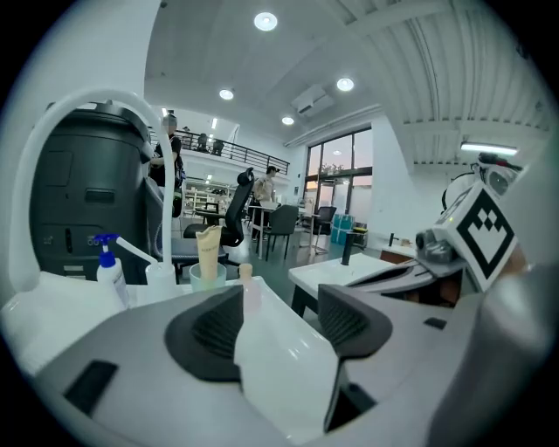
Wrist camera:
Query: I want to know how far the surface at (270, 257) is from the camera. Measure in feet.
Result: 6.3 feet from the camera.
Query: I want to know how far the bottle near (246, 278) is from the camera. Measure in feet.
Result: 0.9 feet from the camera.
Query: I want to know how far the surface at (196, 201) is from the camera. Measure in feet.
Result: 14.4 feet from the camera.
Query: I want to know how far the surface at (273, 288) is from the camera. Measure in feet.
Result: 3.7 feet from the camera.
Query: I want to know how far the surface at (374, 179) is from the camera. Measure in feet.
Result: 11.4 feet from the camera.
